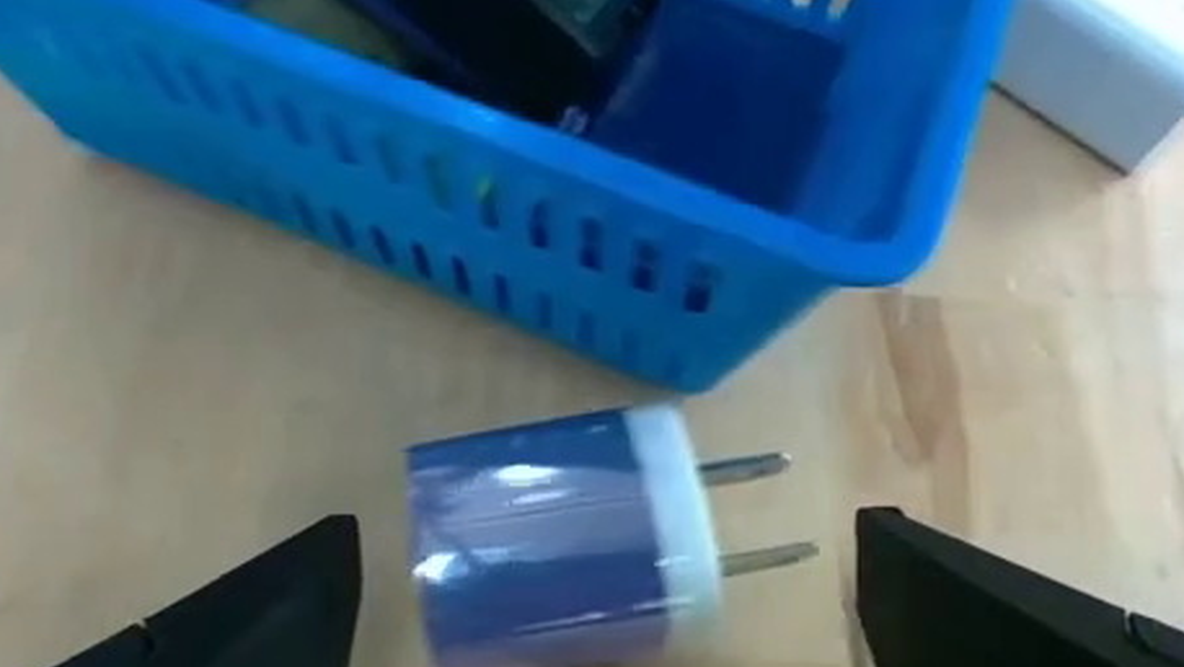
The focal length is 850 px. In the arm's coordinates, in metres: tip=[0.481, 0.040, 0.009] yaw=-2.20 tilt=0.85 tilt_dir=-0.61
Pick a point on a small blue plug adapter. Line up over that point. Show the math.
Small blue plug adapter: pixel (557, 549)
Where the gripper would land: (628, 556)
Offset right in the image ≈ -0.010 m
Offset up in the image ≈ -0.002 m
Image right, in the arm's axes = (cos(yaw), sin(yaw)) = (cos(-2.20), sin(-2.20)) = (-0.589, -0.808)
Image up, in the arm's axes = (-sin(yaw), cos(yaw)) = (0.808, -0.589)
Move = offset right · image right + offset up · image up = -0.010 · (-0.589, -0.808) + (-0.002) · (0.808, -0.589) = (0.004, 0.009) m
Target = tip + move = (0.481, 0.040) + (0.004, 0.009) = (0.485, 0.049) m
Distance to move = √(0.004² + 0.009²) = 0.010 m
Lined up already (within 0.02 m)? 0.010 < 0.02, so yes
